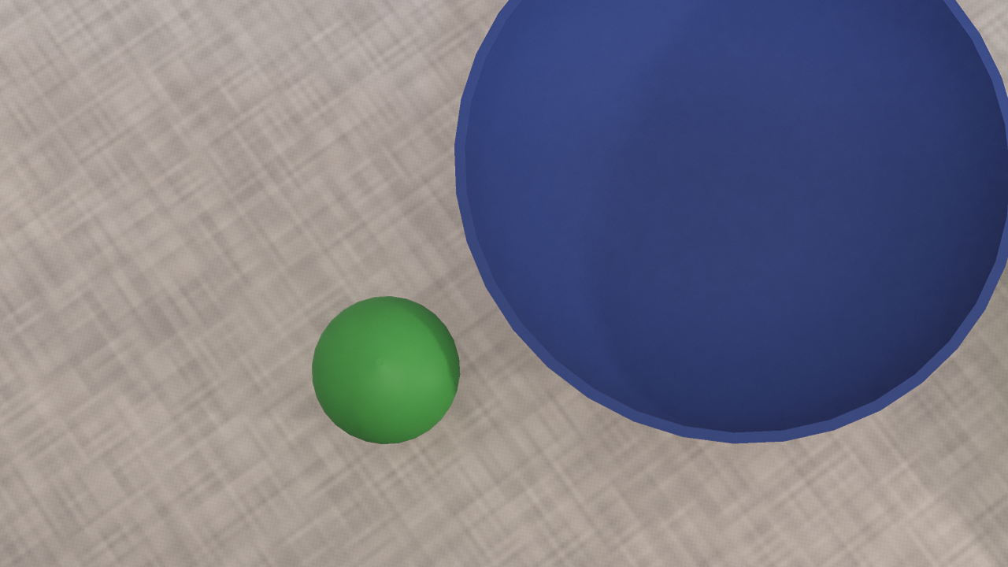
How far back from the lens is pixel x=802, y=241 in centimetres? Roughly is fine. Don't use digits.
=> forty centimetres
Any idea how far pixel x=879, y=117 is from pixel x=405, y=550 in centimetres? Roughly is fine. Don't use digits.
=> twenty centimetres
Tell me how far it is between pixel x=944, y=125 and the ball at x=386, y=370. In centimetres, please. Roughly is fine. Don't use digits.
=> eighteen centimetres
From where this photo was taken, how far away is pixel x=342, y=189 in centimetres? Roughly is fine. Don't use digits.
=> forty centimetres
